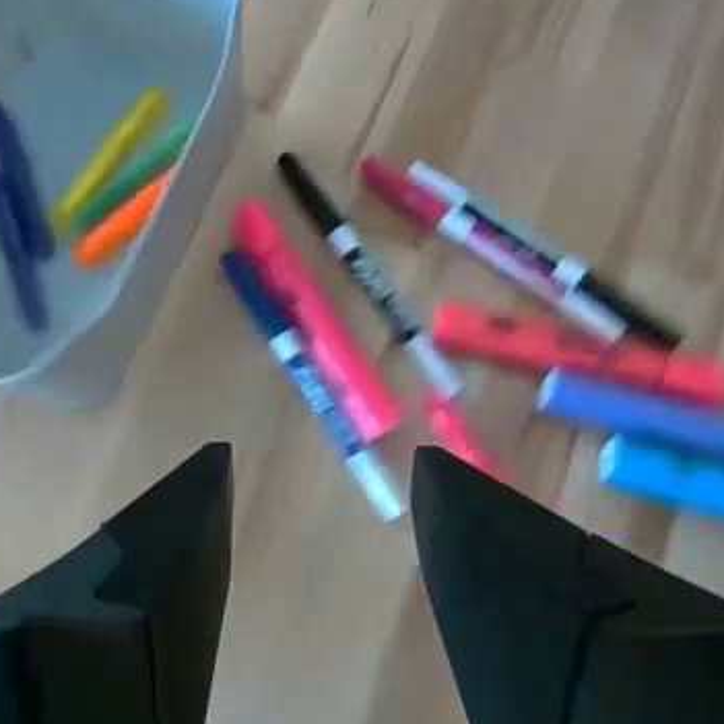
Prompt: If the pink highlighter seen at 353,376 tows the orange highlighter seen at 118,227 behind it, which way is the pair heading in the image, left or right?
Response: Right.

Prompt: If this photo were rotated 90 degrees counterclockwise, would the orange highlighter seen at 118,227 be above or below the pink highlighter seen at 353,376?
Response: Below.

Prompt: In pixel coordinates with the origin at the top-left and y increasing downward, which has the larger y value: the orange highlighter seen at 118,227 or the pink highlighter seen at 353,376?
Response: The pink highlighter.

